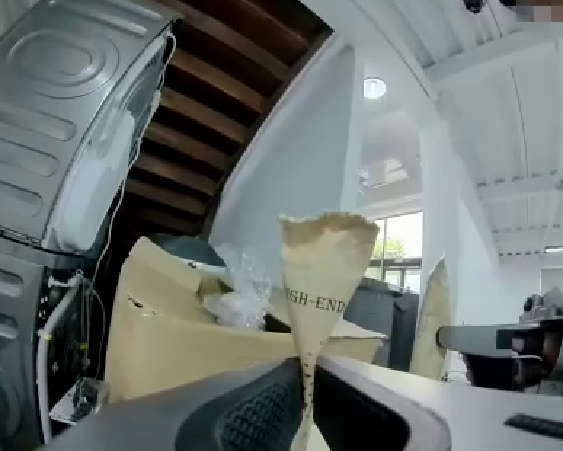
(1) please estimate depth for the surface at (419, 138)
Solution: 1571 millimeters
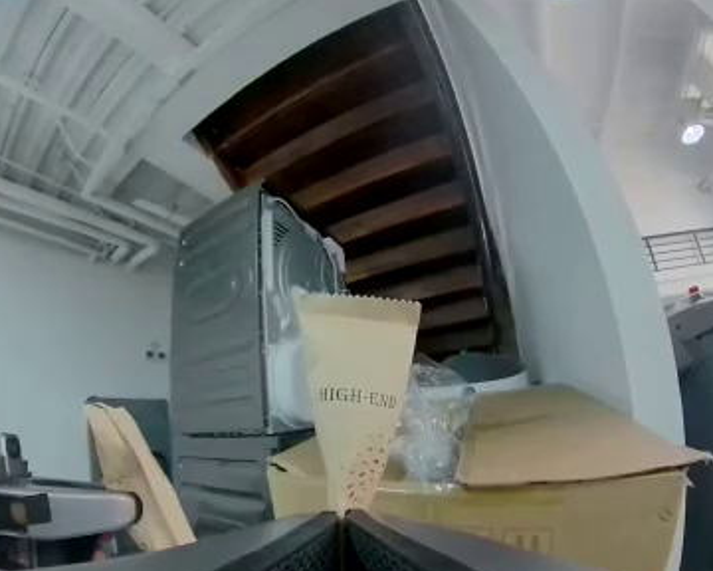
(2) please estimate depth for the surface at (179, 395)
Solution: 899 millimeters
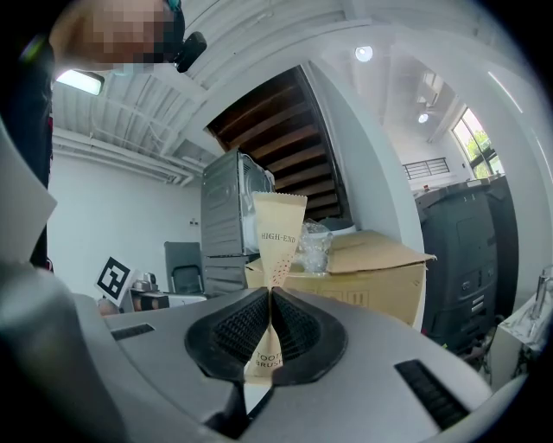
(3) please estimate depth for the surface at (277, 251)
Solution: 107 millimeters
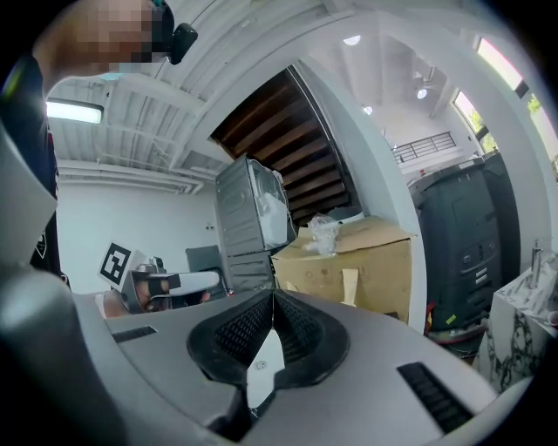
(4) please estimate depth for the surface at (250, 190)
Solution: 996 millimeters
